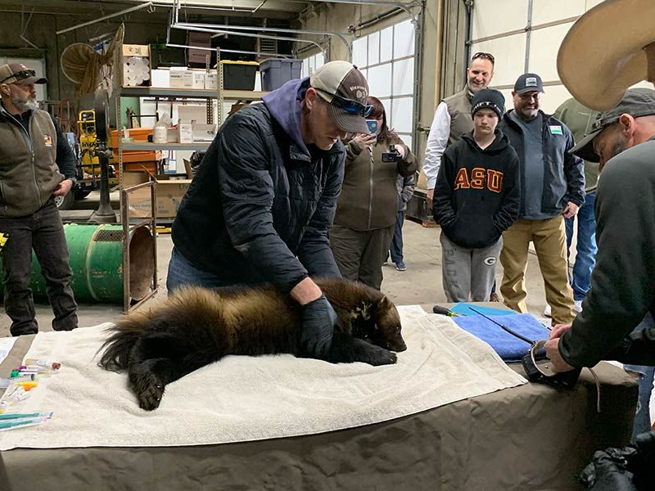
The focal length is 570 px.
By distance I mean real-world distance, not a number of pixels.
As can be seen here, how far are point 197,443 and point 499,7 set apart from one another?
7.69 meters

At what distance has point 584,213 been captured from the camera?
5.13 m

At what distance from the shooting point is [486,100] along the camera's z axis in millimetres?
3885

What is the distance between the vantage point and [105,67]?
989 cm

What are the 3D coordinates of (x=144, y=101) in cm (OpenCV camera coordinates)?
(-490, -385, 1531)

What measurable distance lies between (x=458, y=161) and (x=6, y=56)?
16.6 m

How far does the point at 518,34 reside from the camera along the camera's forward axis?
733 centimetres

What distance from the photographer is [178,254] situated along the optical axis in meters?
2.47

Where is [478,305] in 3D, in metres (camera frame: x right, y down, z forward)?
(0.76, 0.30, 2.90)

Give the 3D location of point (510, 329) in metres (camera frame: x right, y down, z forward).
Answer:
(0.78, 0.36, 2.45)

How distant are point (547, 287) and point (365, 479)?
315cm

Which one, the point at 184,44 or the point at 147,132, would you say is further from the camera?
the point at 184,44

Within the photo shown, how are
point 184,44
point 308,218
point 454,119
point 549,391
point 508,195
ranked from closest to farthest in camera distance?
point 549,391
point 308,218
point 508,195
point 454,119
point 184,44

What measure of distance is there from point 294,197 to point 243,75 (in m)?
6.42

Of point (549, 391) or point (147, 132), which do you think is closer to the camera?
point (549, 391)

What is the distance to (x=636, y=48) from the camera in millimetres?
1168

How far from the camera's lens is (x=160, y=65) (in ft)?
54.6

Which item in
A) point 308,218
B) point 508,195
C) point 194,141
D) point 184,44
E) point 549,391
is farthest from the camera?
point 184,44

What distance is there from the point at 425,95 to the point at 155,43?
10444 millimetres

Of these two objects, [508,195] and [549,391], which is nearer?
[549,391]

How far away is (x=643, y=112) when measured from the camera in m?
1.98

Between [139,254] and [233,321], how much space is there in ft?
12.1

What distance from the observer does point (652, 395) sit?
301 centimetres
